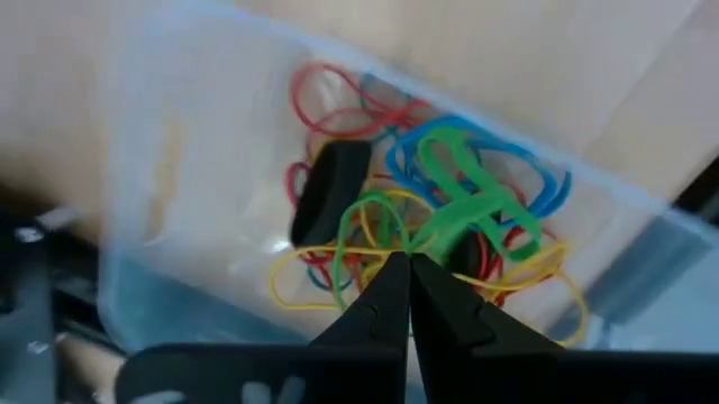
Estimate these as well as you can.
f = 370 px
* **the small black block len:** 0.057 m
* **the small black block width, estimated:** 0.025 m
